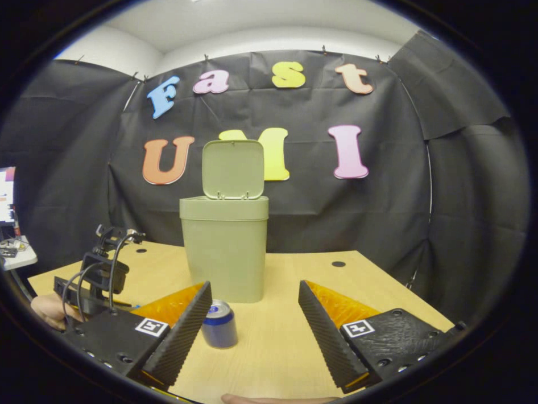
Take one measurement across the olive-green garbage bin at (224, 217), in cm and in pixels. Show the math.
Actual size ≈ 18.5 cm
Edges: (181, 221), (267, 221)
Size in pixels = 267 - 181 = 86 px
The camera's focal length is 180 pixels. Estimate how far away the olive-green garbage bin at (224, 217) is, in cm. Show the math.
Depth = focal length * actual size / size in pixels = 180 * 18.5 / 86 = 38.7 cm
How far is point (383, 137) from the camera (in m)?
0.686
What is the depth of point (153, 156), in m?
0.875
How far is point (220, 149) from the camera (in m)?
0.524
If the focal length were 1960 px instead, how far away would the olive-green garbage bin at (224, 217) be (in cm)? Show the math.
Depth = focal length * actual size / size in pixels = 1960 * 18.5 / 86 = 421.6 cm
